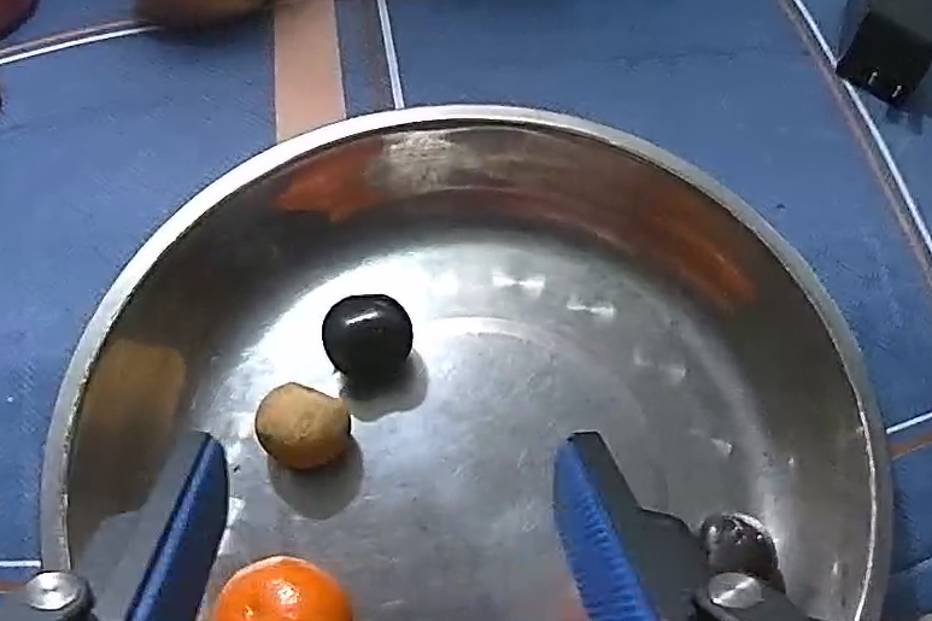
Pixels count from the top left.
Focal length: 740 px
Q: Turn the image a quarter turn counterclockwise. Which of the black adapter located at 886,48 or the dark fruit located at 364,332 would then be further right?
A: The dark fruit.
Q: In standard image coordinates, where y grows downward, which of the dark fruit located at 364,332 or the black adapter has the smaller y value?
A: The black adapter.
Q: If the arm drove the camera straight at either of the black adapter or the tangerine located at 283,620 at the same speed, which would leave more time to stop before impact?
A: The black adapter.
Q: To centre the black adapter, which direction would be counterproductive to pan, left or right?
A: Left.
Q: Horizontally in the camera view, the space between the tangerine located at 283,620 and the black adapter lies on which side of the black adapter, left or right?
A: Left.
